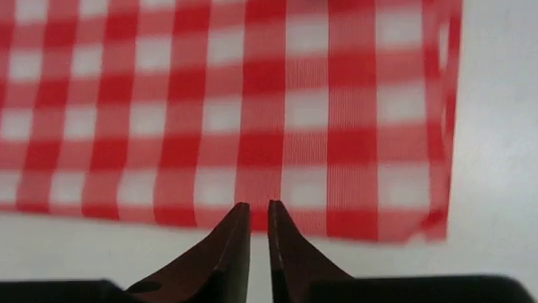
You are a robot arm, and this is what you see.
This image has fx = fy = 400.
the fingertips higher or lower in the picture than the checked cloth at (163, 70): Lower.
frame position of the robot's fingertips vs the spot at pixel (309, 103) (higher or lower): Lower.
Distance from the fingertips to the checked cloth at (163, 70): 8.1 inches.
